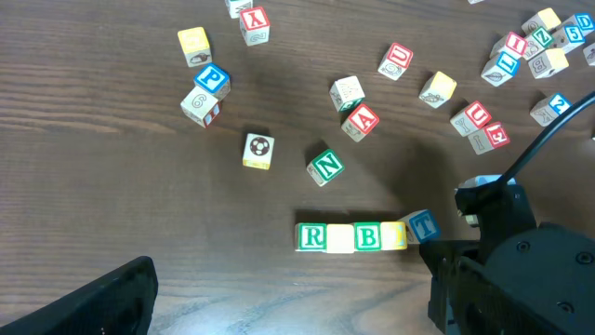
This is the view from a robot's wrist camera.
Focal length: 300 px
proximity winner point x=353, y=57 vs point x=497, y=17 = point x=353, y=57
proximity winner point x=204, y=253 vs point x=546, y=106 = point x=204, y=253
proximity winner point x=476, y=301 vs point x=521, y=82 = point x=476, y=301
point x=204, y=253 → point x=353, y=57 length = 314 mm
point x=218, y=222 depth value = 333 mm
